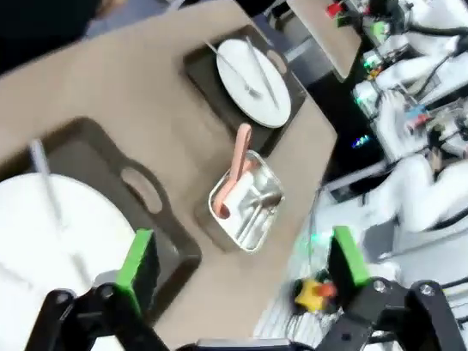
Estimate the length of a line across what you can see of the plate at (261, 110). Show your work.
Actual size ≈ 26.5 cm
Edges: (223, 42), (284, 123)
Apparent size = √((284 − 223)² + (123 − 42)²) = 101 px
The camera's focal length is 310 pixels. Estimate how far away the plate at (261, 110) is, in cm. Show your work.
Depth = focal length × actual size / apparent size = 310 × 26.5 / 101 = 81.3 cm
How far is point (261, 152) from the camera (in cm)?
70.8
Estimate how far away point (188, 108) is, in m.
0.608
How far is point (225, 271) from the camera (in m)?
0.510
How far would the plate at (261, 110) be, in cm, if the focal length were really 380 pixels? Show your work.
Depth = focal length × actual size / apparent size = 380 × 26.5 / 101 = 99.7 cm
